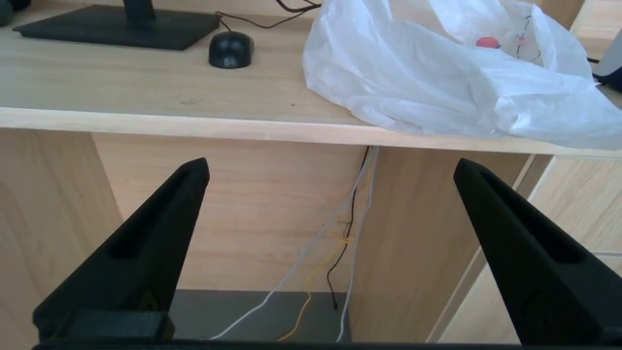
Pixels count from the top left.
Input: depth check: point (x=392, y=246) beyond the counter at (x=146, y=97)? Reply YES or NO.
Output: YES
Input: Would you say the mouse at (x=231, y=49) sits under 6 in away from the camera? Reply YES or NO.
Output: NO
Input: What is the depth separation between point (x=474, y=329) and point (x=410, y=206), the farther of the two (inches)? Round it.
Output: 5 in
